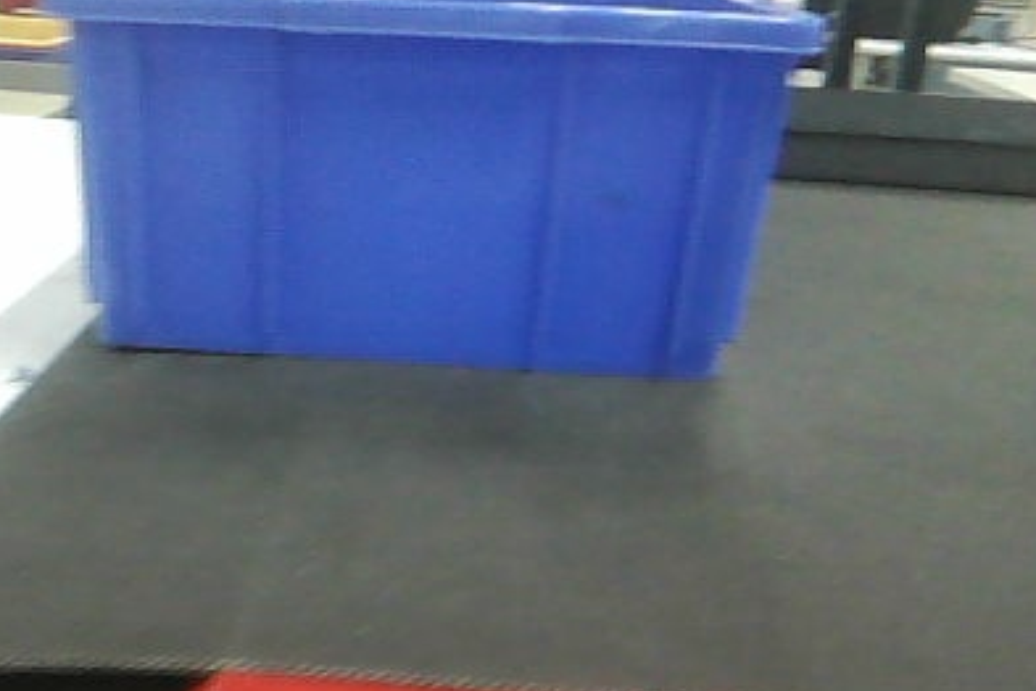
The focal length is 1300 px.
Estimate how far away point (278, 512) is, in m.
0.496
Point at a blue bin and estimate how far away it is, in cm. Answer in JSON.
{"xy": [483, 164], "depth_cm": 60.9}
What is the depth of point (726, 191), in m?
0.606
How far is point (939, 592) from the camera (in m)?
0.454
